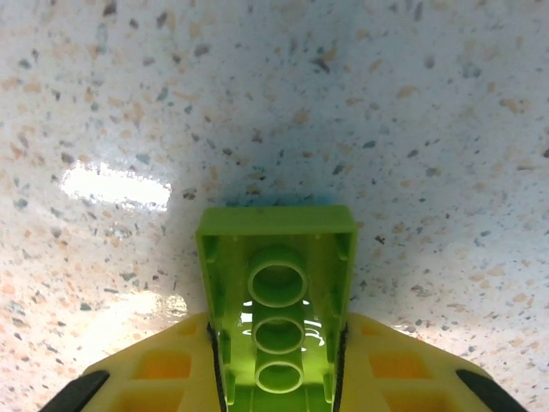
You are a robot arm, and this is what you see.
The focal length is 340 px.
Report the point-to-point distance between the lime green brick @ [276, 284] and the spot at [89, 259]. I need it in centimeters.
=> 4.8
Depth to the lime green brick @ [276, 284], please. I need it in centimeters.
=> 7.9
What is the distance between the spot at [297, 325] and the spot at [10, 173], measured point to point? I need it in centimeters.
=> 7.5
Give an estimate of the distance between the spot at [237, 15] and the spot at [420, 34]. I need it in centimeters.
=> 3.4
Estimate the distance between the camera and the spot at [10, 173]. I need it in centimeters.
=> 7.4
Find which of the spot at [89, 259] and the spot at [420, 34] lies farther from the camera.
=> spot at [89, 259]
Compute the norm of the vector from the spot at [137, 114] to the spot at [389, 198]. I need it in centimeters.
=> 5.8
